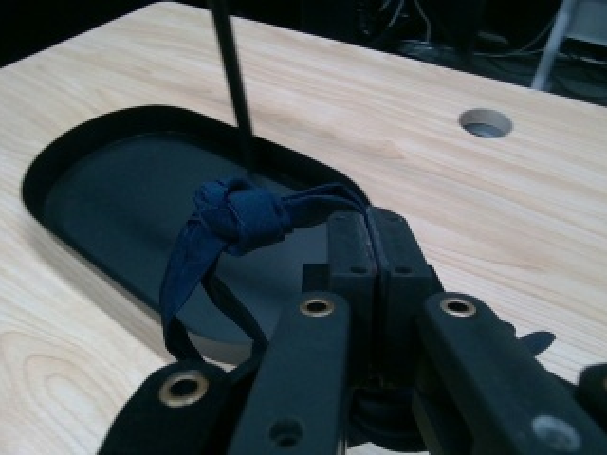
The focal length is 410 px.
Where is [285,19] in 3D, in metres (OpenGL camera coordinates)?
(-0.063, 0.762, -1.513)

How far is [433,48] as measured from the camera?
184.5 cm

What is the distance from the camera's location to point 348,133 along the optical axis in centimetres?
38.5

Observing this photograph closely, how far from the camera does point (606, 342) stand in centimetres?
22.8

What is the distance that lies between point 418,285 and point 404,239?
0.017 m

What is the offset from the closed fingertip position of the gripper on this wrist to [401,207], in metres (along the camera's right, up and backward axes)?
(0.060, 0.022, -0.204)

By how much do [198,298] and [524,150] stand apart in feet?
0.973

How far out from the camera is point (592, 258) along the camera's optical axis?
0.268m

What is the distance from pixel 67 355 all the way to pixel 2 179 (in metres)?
0.213

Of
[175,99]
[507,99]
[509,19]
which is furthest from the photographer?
[509,19]

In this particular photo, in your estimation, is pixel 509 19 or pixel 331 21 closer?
pixel 331 21

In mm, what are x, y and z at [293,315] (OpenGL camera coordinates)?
(-2, -15, -71)

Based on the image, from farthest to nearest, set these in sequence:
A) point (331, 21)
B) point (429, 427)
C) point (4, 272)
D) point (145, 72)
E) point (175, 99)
point (331, 21) → point (145, 72) → point (175, 99) → point (4, 272) → point (429, 427)

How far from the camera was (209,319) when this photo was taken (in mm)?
261

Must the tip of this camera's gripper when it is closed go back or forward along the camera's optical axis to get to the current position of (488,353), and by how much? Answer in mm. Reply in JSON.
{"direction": "back", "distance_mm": 52}

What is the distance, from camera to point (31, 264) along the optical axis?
1.011ft

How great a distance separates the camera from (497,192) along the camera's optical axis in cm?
31.8

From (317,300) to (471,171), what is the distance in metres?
0.301

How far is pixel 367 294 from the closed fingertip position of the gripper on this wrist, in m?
0.031

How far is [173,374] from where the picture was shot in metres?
0.062

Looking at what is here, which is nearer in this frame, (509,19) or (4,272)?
(4,272)

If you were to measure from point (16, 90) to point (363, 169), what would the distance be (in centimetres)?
42.2

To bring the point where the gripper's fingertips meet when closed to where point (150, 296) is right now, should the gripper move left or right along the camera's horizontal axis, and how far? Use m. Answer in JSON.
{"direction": "left", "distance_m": 0.115}

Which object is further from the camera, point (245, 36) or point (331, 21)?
point (331, 21)

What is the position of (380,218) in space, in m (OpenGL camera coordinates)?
(0.021, 0.002, -0.112)

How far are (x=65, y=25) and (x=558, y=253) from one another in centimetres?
107.4

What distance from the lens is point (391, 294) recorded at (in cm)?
8.0
